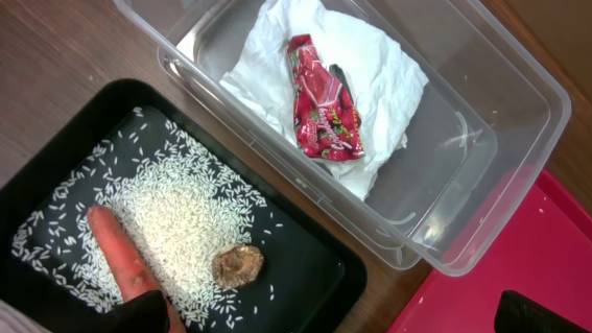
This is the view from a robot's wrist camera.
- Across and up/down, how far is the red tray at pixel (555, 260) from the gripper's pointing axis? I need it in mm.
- Aligning the claw with the red tray at pixel (555, 260) in the end effector's frame takes 260 millimetres right and 178 millimetres down.
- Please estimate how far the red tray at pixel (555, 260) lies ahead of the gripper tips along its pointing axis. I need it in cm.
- About 24.8 centimetres, forward only.
